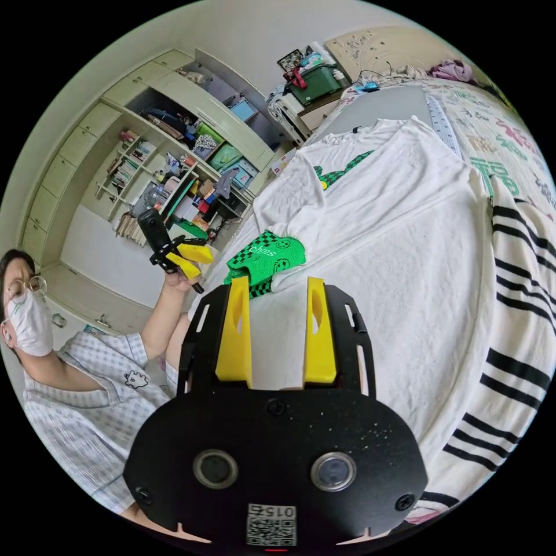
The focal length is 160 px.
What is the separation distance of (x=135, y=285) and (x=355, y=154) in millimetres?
3103

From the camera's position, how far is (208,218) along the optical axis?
2.32 metres

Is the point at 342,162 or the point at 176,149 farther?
the point at 176,149

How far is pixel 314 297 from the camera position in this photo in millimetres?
101

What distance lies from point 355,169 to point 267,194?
1.045 feet

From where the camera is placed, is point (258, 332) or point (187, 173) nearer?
point (258, 332)

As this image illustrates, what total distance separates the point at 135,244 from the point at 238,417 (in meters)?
2.94

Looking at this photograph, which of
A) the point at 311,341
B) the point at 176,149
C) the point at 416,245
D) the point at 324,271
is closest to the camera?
the point at 311,341

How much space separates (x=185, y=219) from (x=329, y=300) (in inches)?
101.83

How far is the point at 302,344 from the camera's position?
0.19 metres

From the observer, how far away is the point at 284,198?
1.382ft

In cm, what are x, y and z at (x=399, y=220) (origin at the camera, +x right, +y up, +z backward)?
(16.7, 8.5, -18.0)

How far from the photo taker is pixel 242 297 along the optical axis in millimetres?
99

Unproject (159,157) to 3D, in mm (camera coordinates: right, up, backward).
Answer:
(-1833, 1911, -1666)

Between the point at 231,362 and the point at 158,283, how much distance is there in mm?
3012

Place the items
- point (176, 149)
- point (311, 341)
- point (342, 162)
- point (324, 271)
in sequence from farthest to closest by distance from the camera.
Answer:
1. point (176, 149)
2. point (342, 162)
3. point (324, 271)
4. point (311, 341)

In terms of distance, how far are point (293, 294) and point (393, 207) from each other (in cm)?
20.0

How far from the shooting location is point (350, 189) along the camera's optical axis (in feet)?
0.86

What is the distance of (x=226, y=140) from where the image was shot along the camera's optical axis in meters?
1.67

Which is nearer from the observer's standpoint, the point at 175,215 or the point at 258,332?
the point at 258,332

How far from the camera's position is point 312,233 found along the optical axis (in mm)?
261

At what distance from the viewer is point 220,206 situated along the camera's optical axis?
81.82 inches

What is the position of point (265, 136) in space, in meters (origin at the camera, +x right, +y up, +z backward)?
(-0.215, 2.424, -2.093)
